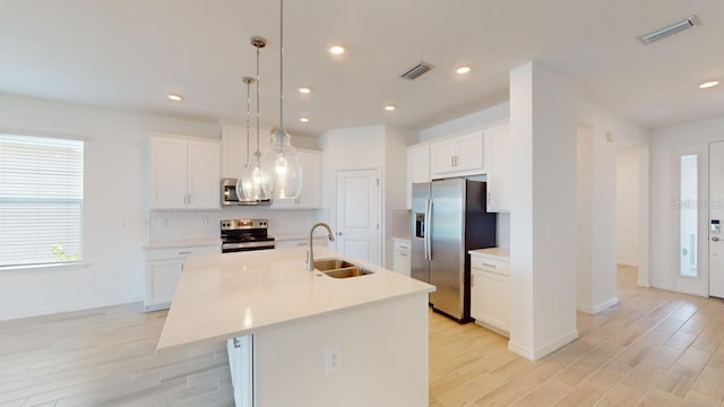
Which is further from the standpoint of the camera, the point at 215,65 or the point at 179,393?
the point at 215,65

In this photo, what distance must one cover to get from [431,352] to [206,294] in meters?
2.05

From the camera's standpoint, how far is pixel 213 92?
10.9 ft

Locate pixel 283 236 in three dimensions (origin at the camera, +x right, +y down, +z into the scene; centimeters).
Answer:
(-127, 54, 476)

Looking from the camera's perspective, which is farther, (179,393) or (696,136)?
(696,136)

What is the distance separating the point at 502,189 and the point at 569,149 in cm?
72

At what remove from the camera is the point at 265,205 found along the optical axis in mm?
4859

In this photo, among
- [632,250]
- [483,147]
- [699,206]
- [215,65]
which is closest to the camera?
[215,65]

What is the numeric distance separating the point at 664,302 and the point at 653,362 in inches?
88.5

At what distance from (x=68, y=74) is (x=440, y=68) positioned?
3.63 meters

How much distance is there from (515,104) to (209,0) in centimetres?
257

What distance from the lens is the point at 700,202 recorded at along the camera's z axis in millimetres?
4316

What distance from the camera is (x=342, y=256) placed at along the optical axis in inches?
113

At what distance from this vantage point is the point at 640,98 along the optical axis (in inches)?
134

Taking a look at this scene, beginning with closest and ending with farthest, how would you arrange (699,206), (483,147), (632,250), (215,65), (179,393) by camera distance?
1. (179,393)
2. (215,65)
3. (483,147)
4. (699,206)
5. (632,250)

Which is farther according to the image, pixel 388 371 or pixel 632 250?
pixel 632 250

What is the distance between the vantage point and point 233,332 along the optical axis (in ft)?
4.15

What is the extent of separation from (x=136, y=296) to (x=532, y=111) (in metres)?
5.39

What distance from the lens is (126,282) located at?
13.5 feet

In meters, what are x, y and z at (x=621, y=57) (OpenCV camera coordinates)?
(2.19, -1.24, 2.48)

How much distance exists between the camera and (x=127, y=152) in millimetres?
4117

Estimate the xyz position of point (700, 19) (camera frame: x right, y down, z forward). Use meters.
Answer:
(2.28, -1.24, 1.98)

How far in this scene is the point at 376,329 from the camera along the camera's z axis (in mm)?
1729
